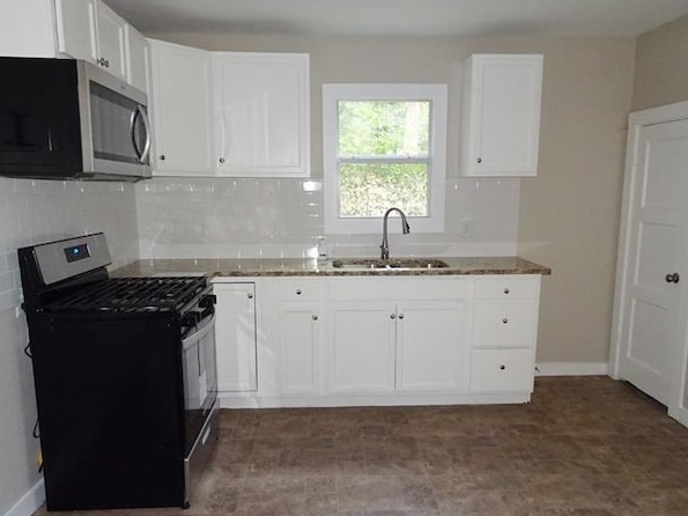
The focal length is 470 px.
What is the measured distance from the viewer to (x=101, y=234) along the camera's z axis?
266 centimetres

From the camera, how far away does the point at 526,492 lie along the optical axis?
2288mm

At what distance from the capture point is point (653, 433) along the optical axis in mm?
2823

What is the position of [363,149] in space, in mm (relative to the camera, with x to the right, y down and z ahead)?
(143, -786, 3444)

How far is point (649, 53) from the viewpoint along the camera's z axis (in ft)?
10.6

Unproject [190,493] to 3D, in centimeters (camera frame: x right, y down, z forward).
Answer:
(-71, 109, 219)

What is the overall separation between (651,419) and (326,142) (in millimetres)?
2800

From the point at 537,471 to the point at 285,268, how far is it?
1818mm

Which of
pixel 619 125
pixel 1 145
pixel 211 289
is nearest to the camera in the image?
pixel 1 145

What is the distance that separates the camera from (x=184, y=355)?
83.6 inches

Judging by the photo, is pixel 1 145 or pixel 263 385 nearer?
pixel 1 145

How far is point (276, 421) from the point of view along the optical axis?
9.81 feet

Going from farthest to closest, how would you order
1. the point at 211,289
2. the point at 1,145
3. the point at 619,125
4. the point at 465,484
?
the point at 619,125 → the point at 211,289 → the point at 465,484 → the point at 1,145

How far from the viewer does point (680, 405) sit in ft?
9.65

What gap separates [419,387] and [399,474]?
2.54 ft

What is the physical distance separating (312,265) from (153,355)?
1.34 metres

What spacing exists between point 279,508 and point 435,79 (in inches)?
113

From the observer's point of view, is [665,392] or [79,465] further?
[665,392]

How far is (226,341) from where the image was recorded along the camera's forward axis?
3.03 m

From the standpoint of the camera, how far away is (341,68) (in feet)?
11.0

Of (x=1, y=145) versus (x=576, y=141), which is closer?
(x=1, y=145)

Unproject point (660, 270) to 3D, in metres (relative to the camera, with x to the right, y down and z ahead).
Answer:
(2.12, 0.08, 3.16)

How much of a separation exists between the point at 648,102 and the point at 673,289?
1.29 meters
